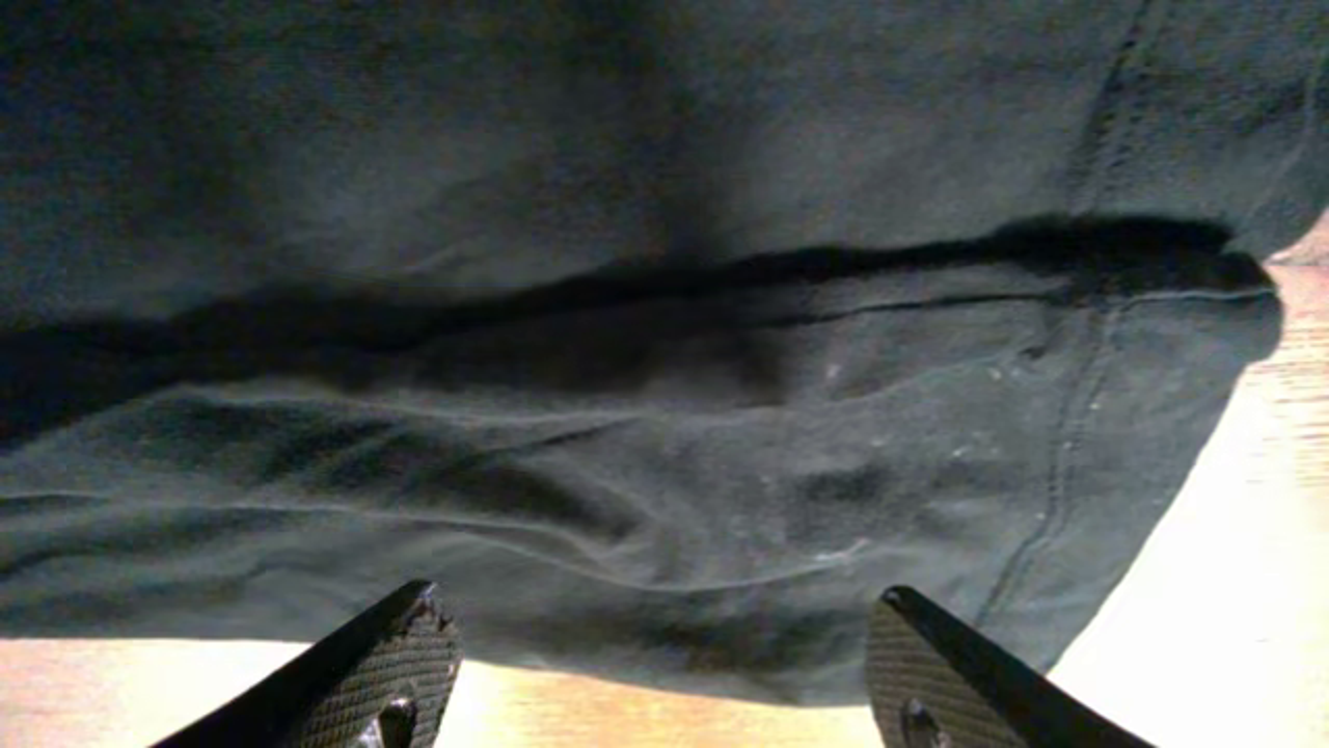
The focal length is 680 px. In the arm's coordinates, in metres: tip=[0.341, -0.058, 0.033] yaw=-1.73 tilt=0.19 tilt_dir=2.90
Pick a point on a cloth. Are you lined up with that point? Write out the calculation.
Cloth: at (675, 321)
Going straight down, the gripper lands at: (662, 424)
Gap right in the picture: about 0.002 m
Gap up in the picture: about 0.025 m
Picture right, in the arm's axes = (cos(yaw), sin(yaw)) = (cos(-1.73), sin(-1.73)) = (-0.159, -0.987)
Picture up, in the arm's axes = (-sin(yaw), cos(yaw)) = (0.987, -0.159)
Move = gap right * picture right + gap up * picture up = 0.002 * (-0.159, -0.987) + 0.025 * (0.987, -0.159) = (0.024, -0.006) m
Goal = tip + move = (0.341, -0.058) + (0.024, -0.006) = (0.365, -0.064) m
Distance to move = sqrt(0.024^2 + (-0.006)^2) = 0.025 m
Lined up (within 0.02 m)? 0.025 >= 0.02, so no
